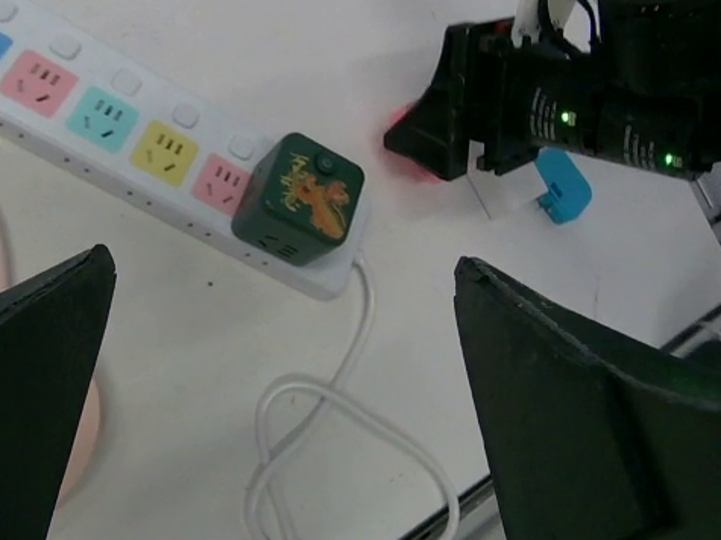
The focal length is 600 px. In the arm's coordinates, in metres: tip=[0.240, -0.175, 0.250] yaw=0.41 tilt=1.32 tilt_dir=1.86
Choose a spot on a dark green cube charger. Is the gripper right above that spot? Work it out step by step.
Dark green cube charger: at (296, 211)
Where the gripper would land: (114, 371)
Error right in the image: about 0.071 m
Error up in the image: about 0.081 m
Image right, in the arm's axes = (cos(yaw), sin(yaw)) = (cos(0.41), sin(0.41)) = (0.917, 0.399)
Image up, in the arm's axes = (-sin(yaw), cos(yaw)) = (-0.399, 0.917)
Move = error right * image right + error up * image up = 0.071 * (0.917, 0.399) + 0.081 * (-0.399, 0.917) = (0.033, 0.103) m
New position = tip + move = (0.240, -0.175) + (0.033, 0.103) = (0.273, -0.072) m
Length of the move = sqrt(0.033^2 + 0.103^2) = 0.108 m
Lined up (within 0.02 m)? 0.108 >= 0.02, so no
